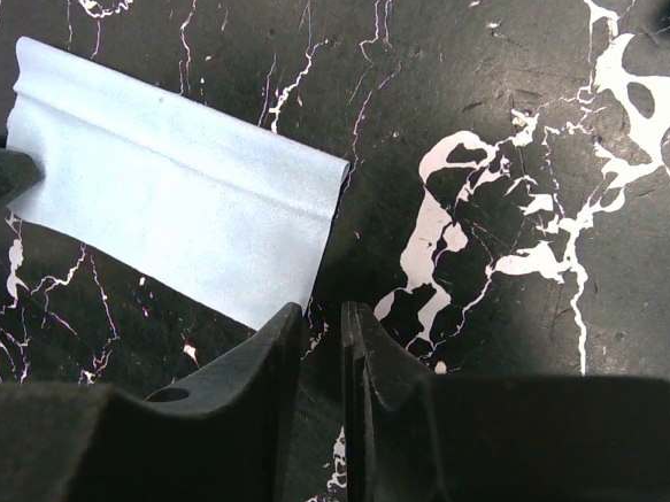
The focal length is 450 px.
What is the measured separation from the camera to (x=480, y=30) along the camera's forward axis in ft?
0.405

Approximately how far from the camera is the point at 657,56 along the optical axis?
111 millimetres

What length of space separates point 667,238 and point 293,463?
147mm

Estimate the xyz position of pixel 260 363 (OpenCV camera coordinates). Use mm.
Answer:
(-15, 23, 90)

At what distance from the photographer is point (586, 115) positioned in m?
0.119

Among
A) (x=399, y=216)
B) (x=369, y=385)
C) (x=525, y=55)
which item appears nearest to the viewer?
(x=369, y=385)

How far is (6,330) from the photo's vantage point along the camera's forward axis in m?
0.218

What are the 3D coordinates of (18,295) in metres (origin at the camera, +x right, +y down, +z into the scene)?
(-0.146, 0.021, 0.210)

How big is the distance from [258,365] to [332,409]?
0.083m

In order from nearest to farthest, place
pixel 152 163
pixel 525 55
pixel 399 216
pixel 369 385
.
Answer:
pixel 369 385
pixel 525 55
pixel 399 216
pixel 152 163

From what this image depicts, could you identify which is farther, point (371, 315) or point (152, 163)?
point (152, 163)

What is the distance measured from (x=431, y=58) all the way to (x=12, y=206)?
18.6 cm

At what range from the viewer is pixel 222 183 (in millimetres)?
160

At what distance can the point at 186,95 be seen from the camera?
0.522 ft

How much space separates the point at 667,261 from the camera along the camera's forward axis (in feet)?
0.388

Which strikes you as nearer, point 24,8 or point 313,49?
point 313,49

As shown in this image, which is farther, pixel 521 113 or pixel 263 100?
pixel 263 100

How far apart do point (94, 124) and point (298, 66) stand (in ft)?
0.285

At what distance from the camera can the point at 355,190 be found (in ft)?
0.474

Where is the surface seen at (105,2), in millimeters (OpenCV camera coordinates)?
(-82, -89, 163)

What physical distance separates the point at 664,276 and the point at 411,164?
0.249ft

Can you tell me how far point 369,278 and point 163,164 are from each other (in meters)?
0.087

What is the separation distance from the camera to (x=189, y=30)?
15.4 centimetres
